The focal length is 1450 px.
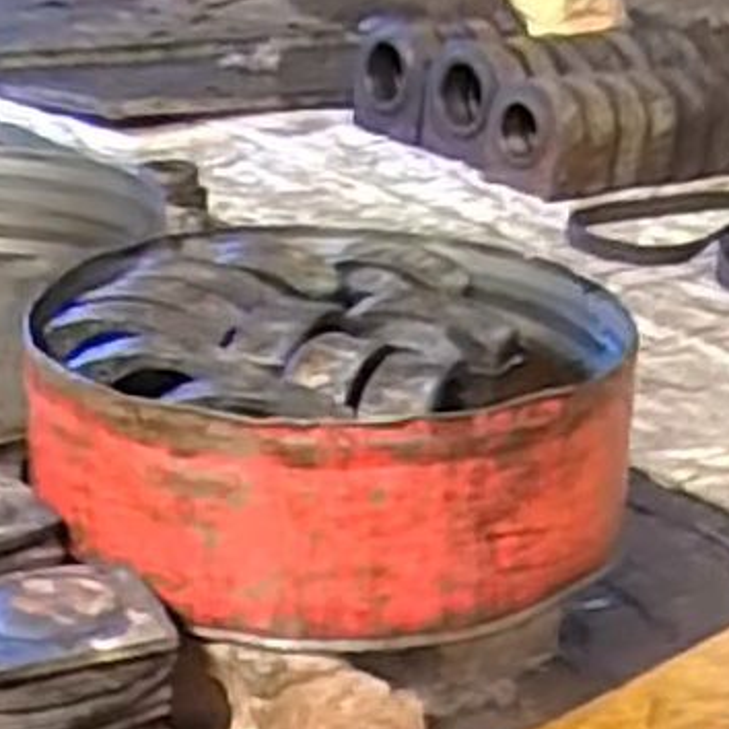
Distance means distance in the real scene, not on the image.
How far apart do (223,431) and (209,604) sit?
0.567ft

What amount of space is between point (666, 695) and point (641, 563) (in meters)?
0.318

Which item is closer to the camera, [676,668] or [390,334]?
[390,334]

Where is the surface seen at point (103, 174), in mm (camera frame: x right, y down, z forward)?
(-369, -269, 2055)

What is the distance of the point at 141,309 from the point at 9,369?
23.0 centimetres

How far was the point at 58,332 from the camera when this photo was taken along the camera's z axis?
1342mm

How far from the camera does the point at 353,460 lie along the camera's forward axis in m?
1.171

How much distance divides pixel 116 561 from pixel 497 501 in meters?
0.336

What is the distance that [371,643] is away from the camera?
4.107 ft

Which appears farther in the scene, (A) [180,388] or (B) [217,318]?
(B) [217,318]

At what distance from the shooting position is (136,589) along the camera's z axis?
1218 mm

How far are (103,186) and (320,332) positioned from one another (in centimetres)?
73.3

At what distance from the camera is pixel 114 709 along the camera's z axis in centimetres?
114.0

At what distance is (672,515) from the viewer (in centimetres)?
198.8

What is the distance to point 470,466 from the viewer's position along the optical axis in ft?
3.929

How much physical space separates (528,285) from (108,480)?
22.23 inches

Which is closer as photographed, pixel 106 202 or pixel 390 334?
pixel 390 334

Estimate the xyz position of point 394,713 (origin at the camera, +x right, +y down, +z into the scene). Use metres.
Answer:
(0.028, 0.330, 1.360)

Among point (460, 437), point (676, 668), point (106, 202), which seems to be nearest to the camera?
point (460, 437)

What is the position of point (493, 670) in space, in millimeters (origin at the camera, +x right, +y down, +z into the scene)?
(138, 330, 1554)

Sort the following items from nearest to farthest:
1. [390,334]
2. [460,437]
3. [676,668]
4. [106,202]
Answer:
[460,437], [390,334], [676,668], [106,202]

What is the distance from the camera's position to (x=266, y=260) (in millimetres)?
1605

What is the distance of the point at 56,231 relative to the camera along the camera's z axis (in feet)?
6.782
